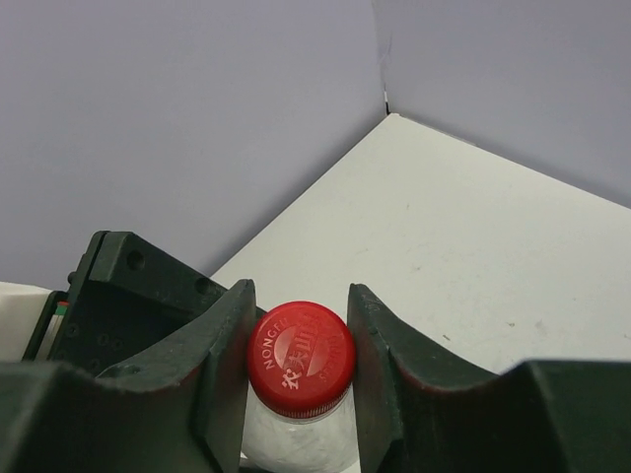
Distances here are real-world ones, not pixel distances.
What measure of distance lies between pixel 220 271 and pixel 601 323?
0.609 metres

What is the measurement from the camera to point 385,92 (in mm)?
907

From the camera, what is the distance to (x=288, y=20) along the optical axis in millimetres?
657

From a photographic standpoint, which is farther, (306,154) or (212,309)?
(306,154)

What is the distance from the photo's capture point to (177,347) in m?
0.087

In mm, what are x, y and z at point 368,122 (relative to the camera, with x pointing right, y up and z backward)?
(113, 243, -916)

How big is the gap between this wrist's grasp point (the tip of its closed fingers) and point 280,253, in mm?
640

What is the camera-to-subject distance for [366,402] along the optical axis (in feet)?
0.324

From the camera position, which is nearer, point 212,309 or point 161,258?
point 212,309

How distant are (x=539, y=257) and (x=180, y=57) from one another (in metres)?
0.600

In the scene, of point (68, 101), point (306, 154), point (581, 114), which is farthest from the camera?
point (306, 154)

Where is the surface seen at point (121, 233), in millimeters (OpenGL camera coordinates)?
(-76, 1, -166)

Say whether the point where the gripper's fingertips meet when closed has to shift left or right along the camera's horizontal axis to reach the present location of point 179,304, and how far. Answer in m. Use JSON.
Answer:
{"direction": "left", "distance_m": 0.051}

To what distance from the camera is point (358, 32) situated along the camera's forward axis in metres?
0.771

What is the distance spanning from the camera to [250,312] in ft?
0.420

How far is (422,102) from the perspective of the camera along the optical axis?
85.2cm

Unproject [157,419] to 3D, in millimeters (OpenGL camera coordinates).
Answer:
(-20, -23, -54)

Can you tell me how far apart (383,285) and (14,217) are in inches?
20.63

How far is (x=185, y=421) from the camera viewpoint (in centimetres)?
6.5

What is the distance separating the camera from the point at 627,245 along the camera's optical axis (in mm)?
639

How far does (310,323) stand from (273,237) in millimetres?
698

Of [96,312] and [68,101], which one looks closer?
[96,312]

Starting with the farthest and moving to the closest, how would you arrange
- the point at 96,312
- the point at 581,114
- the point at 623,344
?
the point at 581,114, the point at 623,344, the point at 96,312

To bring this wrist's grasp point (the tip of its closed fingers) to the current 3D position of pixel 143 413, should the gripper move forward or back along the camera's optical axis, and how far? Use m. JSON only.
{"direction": "back", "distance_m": 0.100}

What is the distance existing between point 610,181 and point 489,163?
19.4cm

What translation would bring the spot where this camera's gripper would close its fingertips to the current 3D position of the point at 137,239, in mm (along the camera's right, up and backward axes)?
(-66, 17, -20)

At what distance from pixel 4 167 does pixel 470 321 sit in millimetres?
638
